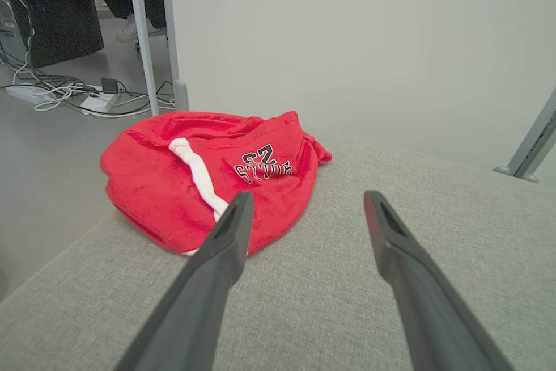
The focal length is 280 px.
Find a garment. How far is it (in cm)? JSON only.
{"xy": [190, 157], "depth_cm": 27.2}
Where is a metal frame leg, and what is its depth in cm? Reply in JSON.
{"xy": [147, 69], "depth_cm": 105.4}
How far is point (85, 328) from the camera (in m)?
0.166
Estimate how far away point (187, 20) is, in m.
0.777
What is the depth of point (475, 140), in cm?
71.4
